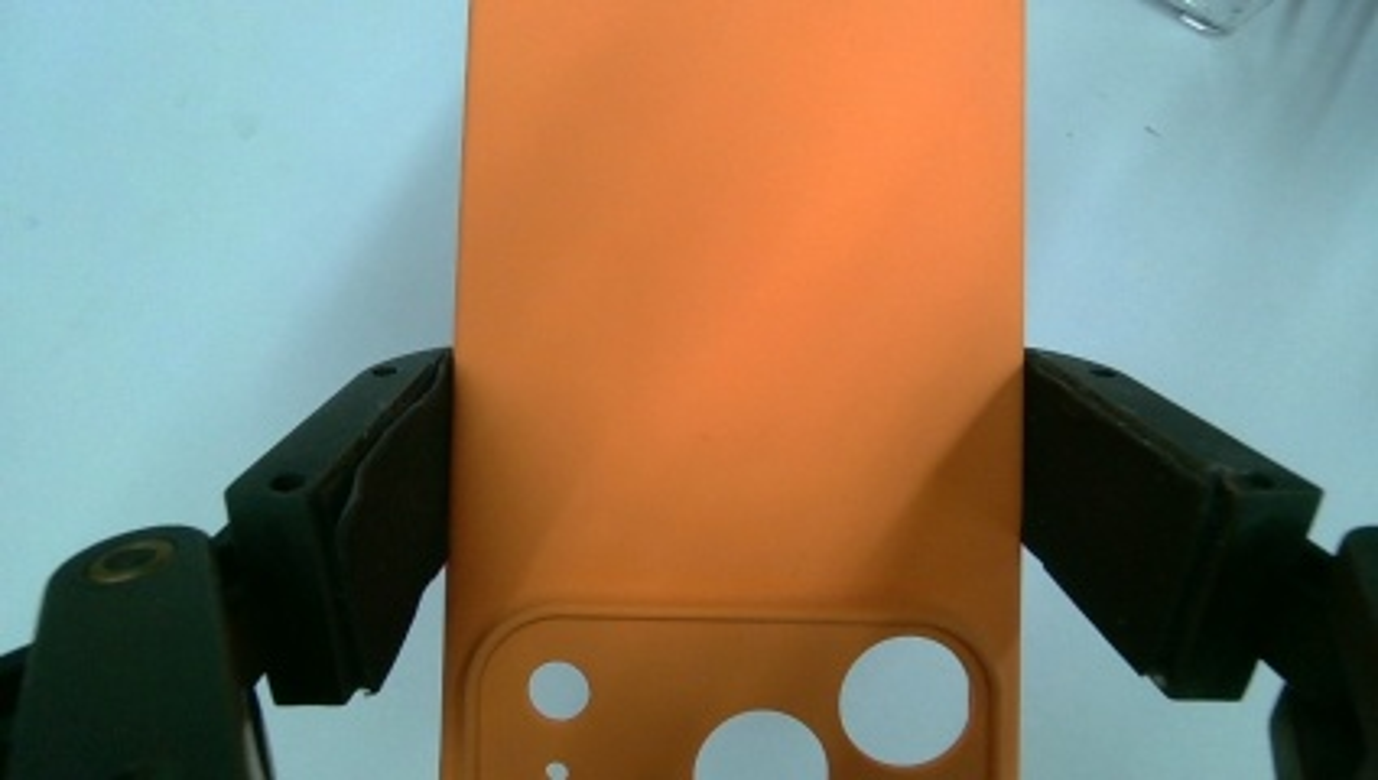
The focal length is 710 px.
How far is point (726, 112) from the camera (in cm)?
8.5
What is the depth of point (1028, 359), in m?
0.084
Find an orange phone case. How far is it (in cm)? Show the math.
Location: (739, 323)
Endpoints: (459, 390), (1018, 390)
Apparent size = 1018 - 459 = 559 px
Actual size ~ 6.7 cm
Distance = focal length * actual size / apparent size = 710 * 6.7 / 559 = 8.5 cm
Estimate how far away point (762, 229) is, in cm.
8.4
